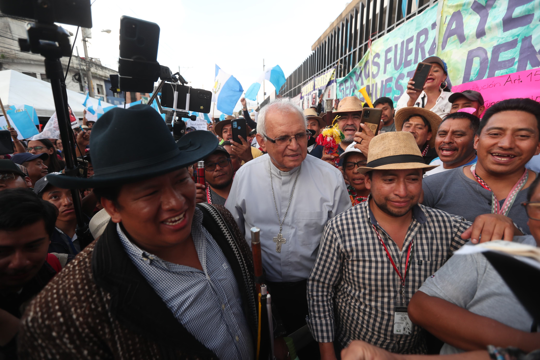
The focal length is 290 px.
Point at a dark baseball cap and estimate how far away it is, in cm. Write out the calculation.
Pixel: (467, 95)
Opposite edges: (449, 96), (483, 97)
Apparent size = √((483 - 449)² + (97 - 96)²) = 34 px
True size ≈ 19.8 cm
Depth = focal length × true size / apparent size = 290 × 19.8 / 34 = 168.9 cm
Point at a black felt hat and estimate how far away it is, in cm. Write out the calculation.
Pixel: (134, 148)
Opposite edges: (47, 176), (212, 134)
Apparent size = √((212 - 47)² + (176 - 134)²) = 170 px
True size ≈ 42.4 cm
Depth = focal length × true size / apparent size = 290 × 42.4 / 170 = 72.3 cm
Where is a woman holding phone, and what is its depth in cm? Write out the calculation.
Pixel: (430, 90)
Opposite edges: (396, 129), (445, 63)
Apparent size = √((445 - 396)² + (129 - 63)²) = 82 px
True size ≈ 56.7 cm
Depth = focal length × true size / apparent size = 290 × 56.7 / 82 = 200.5 cm
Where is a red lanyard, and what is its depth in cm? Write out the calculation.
Pixel: (394, 264)
Opposite edges: (372, 224), (404, 302)
Apparent size = √((404 - 372)² + (302 - 224)²) = 84 px
True size ≈ 28.5 cm
Depth = focal length × true size / apparent size = 290 × 28.5 / 84 = 98.4 cm
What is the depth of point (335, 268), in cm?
103.4
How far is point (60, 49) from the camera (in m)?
0.861
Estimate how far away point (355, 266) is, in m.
1.001
